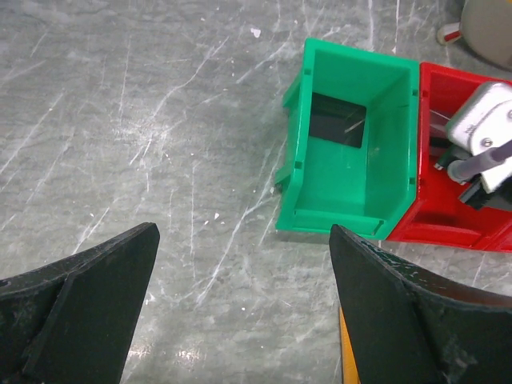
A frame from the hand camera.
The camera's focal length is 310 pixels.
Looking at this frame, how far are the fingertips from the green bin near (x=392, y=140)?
24 centimeters from the fingertips.

